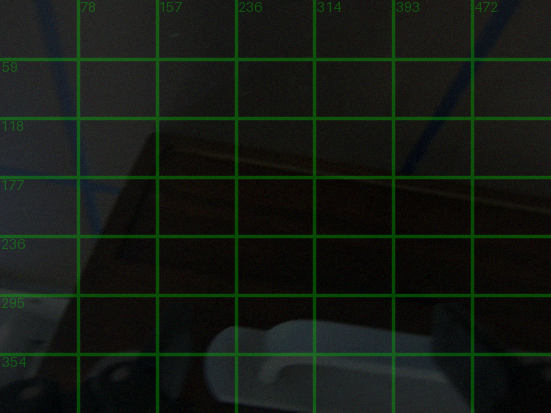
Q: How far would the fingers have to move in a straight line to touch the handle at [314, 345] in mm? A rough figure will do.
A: about 19mm
